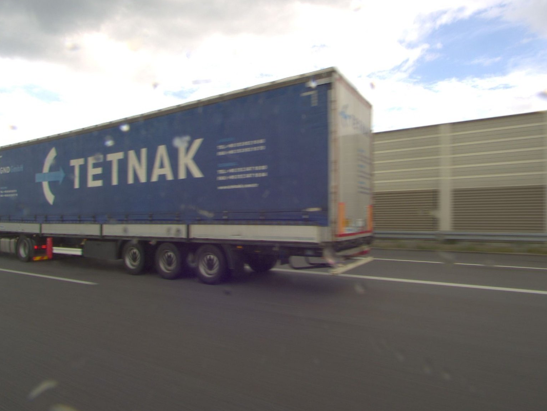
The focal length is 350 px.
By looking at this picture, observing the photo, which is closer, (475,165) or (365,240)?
(365,240)

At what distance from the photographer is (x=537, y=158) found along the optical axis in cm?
1528

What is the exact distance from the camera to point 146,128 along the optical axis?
8877 mm

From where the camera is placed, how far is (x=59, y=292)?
22.8 feet

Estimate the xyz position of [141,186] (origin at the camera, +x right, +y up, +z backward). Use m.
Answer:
(-3.39, 0.47, -8.90)

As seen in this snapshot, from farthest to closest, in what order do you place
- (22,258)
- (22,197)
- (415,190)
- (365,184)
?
(415,190), (22,258), (22,197), (365,184)

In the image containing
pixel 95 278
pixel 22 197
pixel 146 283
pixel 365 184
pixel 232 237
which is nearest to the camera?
pixel 365 184

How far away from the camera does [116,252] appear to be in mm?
9396

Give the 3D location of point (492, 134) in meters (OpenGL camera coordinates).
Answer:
(9.87, 3.05, -16.11)

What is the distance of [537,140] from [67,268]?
19.0 meters

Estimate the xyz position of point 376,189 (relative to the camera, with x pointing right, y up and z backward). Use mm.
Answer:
(1718, 247, -5885)

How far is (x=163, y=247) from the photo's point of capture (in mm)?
8389

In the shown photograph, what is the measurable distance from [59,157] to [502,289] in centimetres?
1246

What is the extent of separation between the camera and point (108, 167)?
377 inches

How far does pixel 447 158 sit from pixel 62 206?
1623 centimetres

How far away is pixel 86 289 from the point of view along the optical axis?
7171 millimetres

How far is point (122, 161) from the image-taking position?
9285mm

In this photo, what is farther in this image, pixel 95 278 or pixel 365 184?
pixel 95 278

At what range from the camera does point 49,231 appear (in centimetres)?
1097

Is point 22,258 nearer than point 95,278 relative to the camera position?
No

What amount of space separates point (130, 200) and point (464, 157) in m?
14.9

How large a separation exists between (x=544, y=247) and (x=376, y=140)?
536 inches

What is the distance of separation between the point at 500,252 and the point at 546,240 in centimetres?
153
